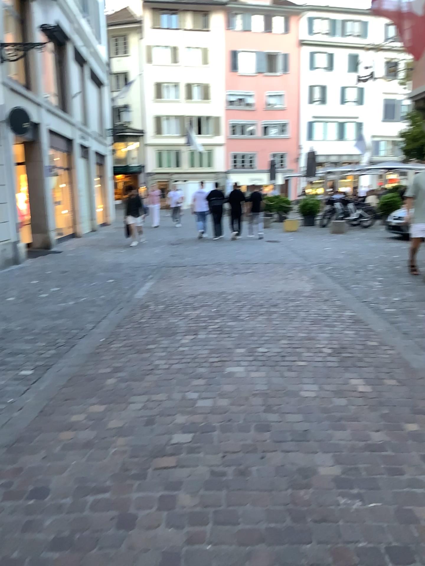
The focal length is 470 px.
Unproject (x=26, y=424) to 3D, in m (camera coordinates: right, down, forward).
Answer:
(-1.10, 0.88, 2.79)

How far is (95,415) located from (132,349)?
123 centimetres

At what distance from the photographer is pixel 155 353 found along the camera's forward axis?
12.8 ft

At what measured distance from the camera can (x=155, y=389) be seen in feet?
10.4

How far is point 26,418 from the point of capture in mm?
2881

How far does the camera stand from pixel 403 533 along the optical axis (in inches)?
69.7

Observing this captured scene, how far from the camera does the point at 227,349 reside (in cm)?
392

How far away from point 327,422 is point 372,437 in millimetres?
254

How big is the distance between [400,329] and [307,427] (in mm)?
2229

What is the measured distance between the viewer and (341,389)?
121 inches

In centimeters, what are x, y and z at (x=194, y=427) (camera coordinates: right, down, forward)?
(-9, 83, 262)

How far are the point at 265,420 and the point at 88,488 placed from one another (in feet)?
3.39

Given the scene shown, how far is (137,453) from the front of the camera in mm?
2367

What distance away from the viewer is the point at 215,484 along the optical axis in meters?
2.08

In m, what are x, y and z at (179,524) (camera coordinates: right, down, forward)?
(-0.13, 0.96, 1.84)

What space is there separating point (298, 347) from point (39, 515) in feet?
8.12

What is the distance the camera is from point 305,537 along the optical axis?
5.69ft
